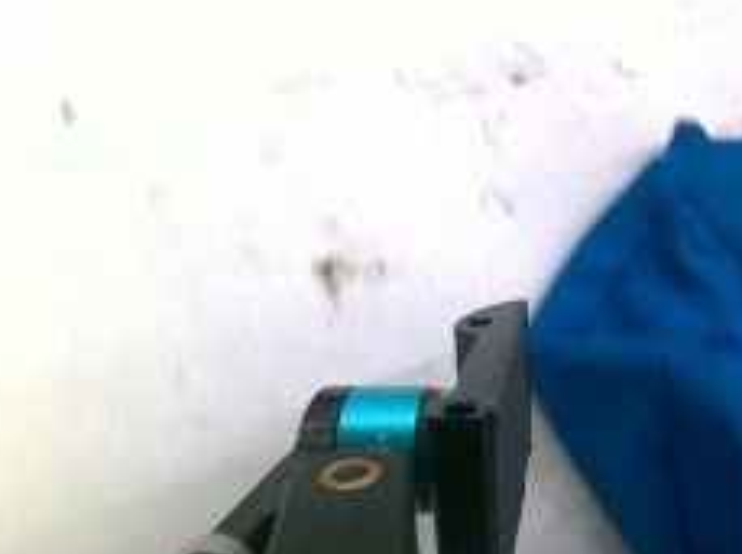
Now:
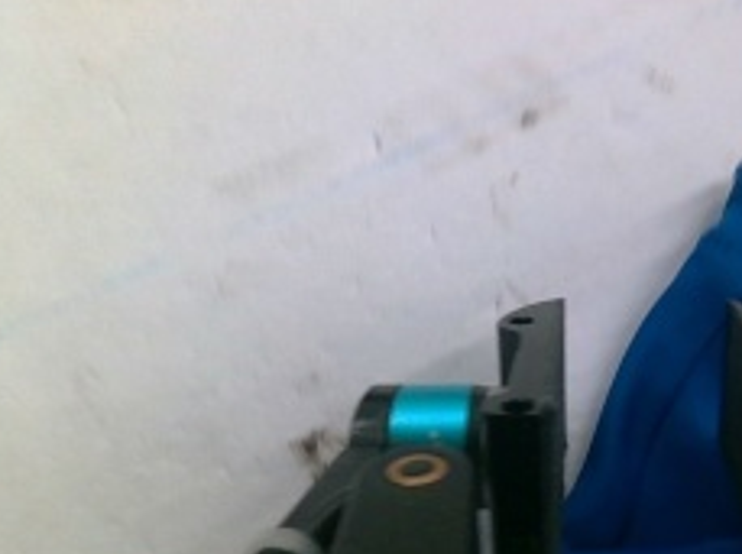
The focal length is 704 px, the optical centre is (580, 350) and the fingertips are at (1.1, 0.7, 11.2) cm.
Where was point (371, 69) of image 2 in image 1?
[399, 27]
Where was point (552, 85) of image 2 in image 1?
[540, 61]
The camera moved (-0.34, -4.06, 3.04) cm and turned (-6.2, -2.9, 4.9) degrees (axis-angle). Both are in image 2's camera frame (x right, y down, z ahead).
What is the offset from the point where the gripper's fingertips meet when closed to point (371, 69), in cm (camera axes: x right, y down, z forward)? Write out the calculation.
Same point in image 1: (399, 27)
Lens distortion: small
With the camera's turn undone = (399, 27) rotated by (6.2, 2.9, -4.9) degrees = (396, -49)
Shift in y = -49 - 69 = -118 px
Pixels from centre = -49 - 350 = -399 px
Depth = (focal length * move down - pixels from centre * move ahead) / shift = (704 * (-4.06) - (-399) * 3.04) / (-118) = (-2858.24 - (-1212.96)) / (-118) = -1645.28 / (-118) = 13.9 cm
Right of the camera = (x - centre x) * depth / focal length = (371 - 580) * 13.9 / 704 = -4.1 cm
Down from the camera = (y - centre y) * depth / focal length = (69 - 350) * 13.9 / 704 = -5.5 cm
Offset = (right, down, depth) - fingertips = (-4.1, -5.5, 13.9) - (1.1, 0.7, 11.2) = (-5.2, -6.2, 2.7) cm
If I closed now, would that point be between the fingertips? no
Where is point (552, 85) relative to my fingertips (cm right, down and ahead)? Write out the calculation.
Same point in image 1: (540, 61)
Lens distortion: small
With the camera's turn undone = (540, 61) rotated by (6.2, 2.9, -4.9) degrees = (545, -28)
Shift in y = -28 - 85 = -113 px
Pixels from centre = -28 - 350 = -378 px
Depth = (focal length * move down - pixels from centre * move ahead) / shift = (704 * (-4.06) - (-378) * 3.04) / (-113) = (-2858.24 - (-1149.12)) / (-113) = -1709.12 / (-113) = 15.1 cm
Right of the camera = (x - centre x) * depth / focal length = (552 - 580) * 15.1 / 704 = -0.6 cm
Down from the camera = (y - centre y) * depth / focal length = (85 - 350) * 15.1 / 704 = -5.7 cm
Offset = (right, down, depth) - fingertips = (-0.6, -5.7, 15.1) - (1.1, 0.7, 11.2) = (-1.7, -6.4, 3.9) cm
If I closed now, would that point be between the fingertips? no
